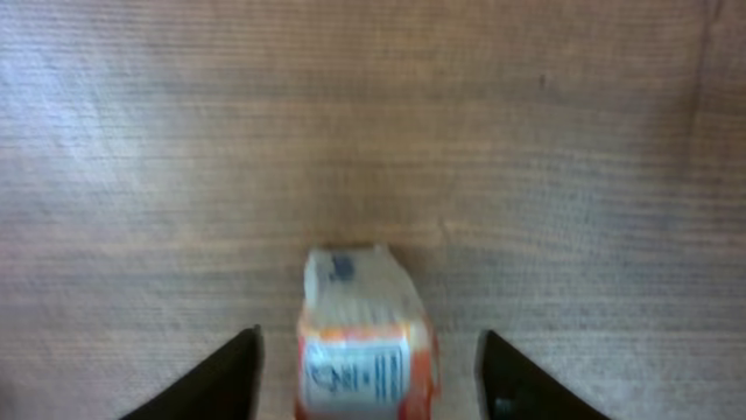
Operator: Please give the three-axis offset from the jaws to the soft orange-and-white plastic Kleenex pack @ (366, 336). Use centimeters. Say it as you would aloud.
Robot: Left: zero centimetres; up: two centimetres; back: two centimetres
